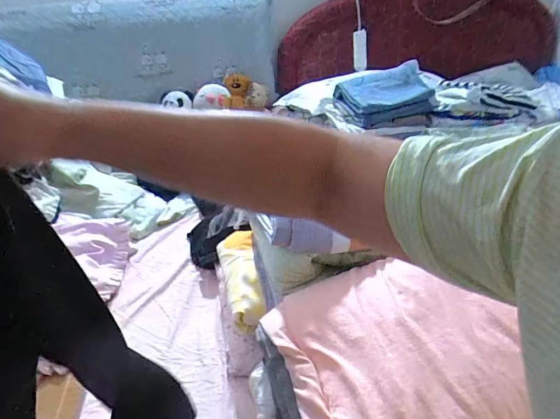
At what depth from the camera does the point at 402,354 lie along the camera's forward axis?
0.467m

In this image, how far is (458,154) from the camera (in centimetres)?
25.0

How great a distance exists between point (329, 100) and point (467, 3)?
3.860 feet

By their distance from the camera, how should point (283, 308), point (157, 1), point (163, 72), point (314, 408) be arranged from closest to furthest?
1. point (314, 408)
2. point (283, 308)
3. point (157, 1)
4. point (163, 72)

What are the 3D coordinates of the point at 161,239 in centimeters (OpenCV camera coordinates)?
(-33.6, 8.5, 109.2)

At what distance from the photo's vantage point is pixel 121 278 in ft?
3.184

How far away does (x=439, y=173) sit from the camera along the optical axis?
0.247 meters

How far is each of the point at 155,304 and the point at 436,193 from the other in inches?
30.88

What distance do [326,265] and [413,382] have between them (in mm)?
240

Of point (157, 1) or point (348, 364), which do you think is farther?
point (157, 1)

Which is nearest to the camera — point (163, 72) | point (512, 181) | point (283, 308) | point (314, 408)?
point (512, 181)

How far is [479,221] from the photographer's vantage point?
22.9 cm

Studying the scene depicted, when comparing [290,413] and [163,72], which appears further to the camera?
[163,72]

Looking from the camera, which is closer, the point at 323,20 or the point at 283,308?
the point at 283,308

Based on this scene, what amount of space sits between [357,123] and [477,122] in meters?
0.391

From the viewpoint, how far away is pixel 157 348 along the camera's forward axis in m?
0.781

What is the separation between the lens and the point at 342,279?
611 mm

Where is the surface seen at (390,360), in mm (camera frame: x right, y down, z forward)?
(132, 180, 460)

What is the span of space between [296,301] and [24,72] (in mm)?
1093

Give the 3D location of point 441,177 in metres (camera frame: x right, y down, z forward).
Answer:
(0.103, -0.020, 0.245)

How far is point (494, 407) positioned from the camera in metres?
0.426

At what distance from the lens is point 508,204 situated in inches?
8.51

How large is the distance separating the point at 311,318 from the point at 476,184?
1.157 feet
